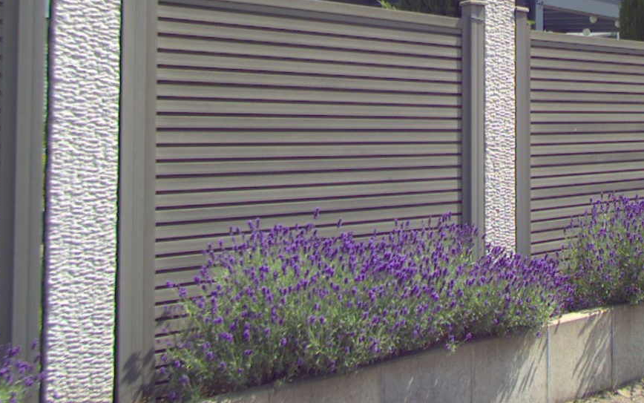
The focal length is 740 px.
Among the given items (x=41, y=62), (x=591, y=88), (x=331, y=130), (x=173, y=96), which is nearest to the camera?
(x=41, y=62)

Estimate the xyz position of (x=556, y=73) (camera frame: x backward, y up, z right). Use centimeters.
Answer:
(-449, 77, 149)

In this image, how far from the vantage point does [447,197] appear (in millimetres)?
4113

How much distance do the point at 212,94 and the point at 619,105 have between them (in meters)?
2.89

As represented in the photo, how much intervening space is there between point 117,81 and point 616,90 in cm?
327

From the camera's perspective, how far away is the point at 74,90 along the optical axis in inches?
124

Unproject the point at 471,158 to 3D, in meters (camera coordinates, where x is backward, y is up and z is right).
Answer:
(-4.19, 0.23, 0.86)

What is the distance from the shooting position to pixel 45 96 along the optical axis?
3081mm

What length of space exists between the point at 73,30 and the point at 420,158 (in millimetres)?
1852

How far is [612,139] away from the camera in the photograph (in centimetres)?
482

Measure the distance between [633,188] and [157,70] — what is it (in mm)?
3385

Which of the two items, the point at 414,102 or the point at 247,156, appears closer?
the point at 247,156

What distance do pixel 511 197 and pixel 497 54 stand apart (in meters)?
0.83

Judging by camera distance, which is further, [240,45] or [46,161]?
[240,45]

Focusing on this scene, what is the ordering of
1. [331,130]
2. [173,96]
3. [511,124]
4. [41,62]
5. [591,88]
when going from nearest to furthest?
[41,62] < [173,96] < [331,130] < [511,124] < [591,88]

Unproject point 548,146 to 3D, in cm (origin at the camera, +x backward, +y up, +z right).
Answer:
(-449, 32, 143)

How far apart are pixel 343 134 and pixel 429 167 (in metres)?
0.56

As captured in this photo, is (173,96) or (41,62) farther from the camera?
(173,96)

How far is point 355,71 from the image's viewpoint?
12.4 ft

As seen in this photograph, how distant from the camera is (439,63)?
4.04 m

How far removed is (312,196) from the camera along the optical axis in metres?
3.72

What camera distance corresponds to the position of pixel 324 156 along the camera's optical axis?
3739 millimetres

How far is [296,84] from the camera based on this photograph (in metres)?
3.64
